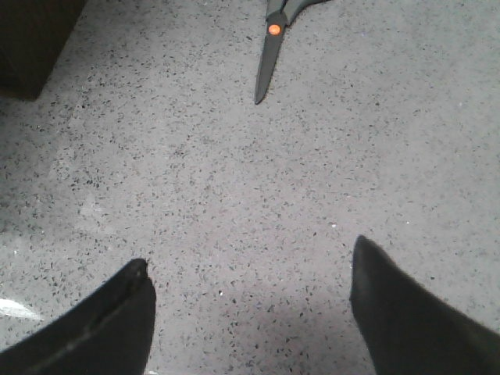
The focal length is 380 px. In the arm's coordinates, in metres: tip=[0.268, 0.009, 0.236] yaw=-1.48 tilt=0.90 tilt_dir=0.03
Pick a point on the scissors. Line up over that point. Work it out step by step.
Scissors: pixel (282, 13)
Going straight down, the gripper lands at: (242, 344)
Error right in the image ≈ 0.036 m
Error up in the image ≈ 0.276 m
Image right, in the arm's axes = (cos(yaw), sin(yaw)) = (cos(-1.48), sin(-1.48)) = (0.091, -0.996)
Image up, in the arm's axes = (-sin(yaw), cos(yaw)) = (0.996, 0.091)
Move = error right × image right + error up × image up = 0.036 × (0.091, -0.996) + 0.276 × (0.996, 0.091) = (0.278, -0.011) m
Target = tip + move = (0.268, 0.009) + (0.278, -0.011) = (0.546, -0.002) m
Distance to move = √(0.278² + (-0.011)²) = 0.278 m
Already lined up (within 0.02 m)? 0.278 ≥ 0.02, so no
